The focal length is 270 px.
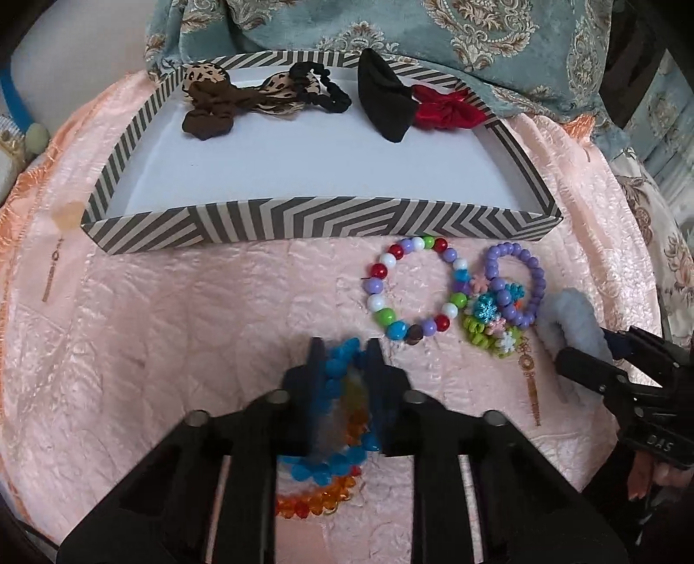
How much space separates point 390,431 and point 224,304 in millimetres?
101

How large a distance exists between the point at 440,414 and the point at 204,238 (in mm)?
136

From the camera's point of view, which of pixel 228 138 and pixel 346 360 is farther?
pixel 228 138

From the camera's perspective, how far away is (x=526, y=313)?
0.480 ft

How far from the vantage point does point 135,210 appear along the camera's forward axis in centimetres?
14.0

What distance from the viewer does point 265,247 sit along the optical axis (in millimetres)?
144

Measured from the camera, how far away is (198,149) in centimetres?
16.8

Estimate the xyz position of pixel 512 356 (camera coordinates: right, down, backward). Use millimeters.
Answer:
(103, 44, -136)

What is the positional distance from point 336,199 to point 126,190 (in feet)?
0.513

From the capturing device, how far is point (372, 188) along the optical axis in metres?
0.173

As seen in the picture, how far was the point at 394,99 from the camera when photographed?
170 mm

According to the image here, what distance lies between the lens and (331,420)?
0.366 ft

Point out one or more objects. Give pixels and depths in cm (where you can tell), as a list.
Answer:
- shiny pale pink quilted cloth (173, 326): 11.8 cm
- black bow (385, 100): 17.6 cm
- box (321, 223): 13.4 cm
- dark brown bow (208, 116): 16.2 cm
- all-lilac bead bracelet (515, 282)
- leopard-print scrunchie (277, 93): 19.0 cm

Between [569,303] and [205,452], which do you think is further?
[569,303]

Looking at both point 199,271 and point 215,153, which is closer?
point 199,271

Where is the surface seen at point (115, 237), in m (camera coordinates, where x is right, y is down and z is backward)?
(-0.128, -0.026, -0.108)

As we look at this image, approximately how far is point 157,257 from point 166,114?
0.524ft

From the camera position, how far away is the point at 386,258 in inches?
5.86
